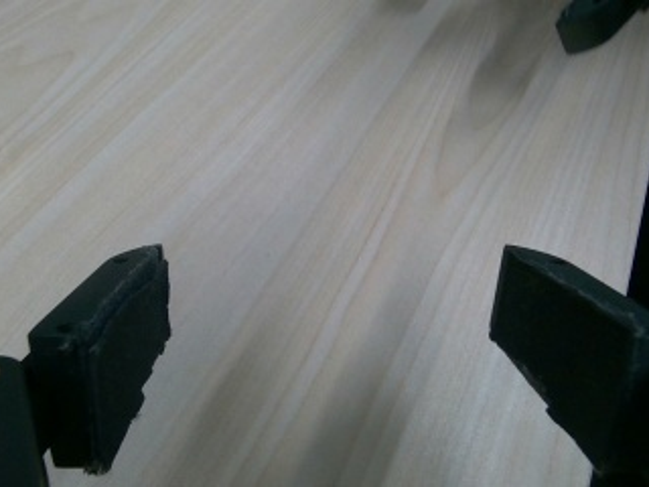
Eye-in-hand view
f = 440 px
1. How far is the spot at pixel (554,159) from where the picture was taken? A rough figure will do. Tell me briefly.
That's 18cm.
2. how far away is the spot at pixel (601,207) from the camera in this shot
A rough figure will do. Tell me briefly.
It's 17cm away.
3. Straight-line distance, the spot at pixel (240,104) to the spot at pixel (63,242)? A rough figure will do. Tell me briefly.
It comes to 9cm.
4. Which of these two is further from the camera: the spot at pixel (430,78), the spot at pixel (552,360)? Tell me briefly.
The spot at pixel (430,78) is the farther one.
5. How far back from the lens is the spot at pixel (469,212)? A rough figure will do. Tell me briefly.
About 17cm from the camera.
6. What depth does the camera see the spot at pixel (63,242) at? A rough figure will do. Tell me briefly.
Close to 14cm.
7. I want to know how far the spot at pixel (240,104) is from the camera. A rough figure will do. Tell me briefly.
Close to 18cm.
